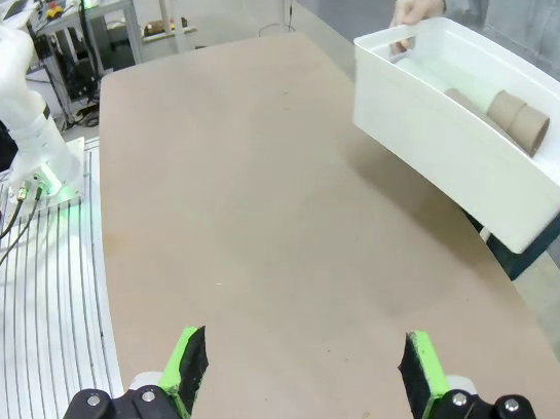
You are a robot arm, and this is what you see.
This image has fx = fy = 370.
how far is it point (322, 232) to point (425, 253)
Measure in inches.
6.7
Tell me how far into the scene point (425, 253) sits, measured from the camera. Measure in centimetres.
54.8
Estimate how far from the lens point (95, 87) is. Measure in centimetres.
225.8
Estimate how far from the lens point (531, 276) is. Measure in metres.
1.463
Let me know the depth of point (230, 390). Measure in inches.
16.7
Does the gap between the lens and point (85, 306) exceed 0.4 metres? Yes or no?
Yes
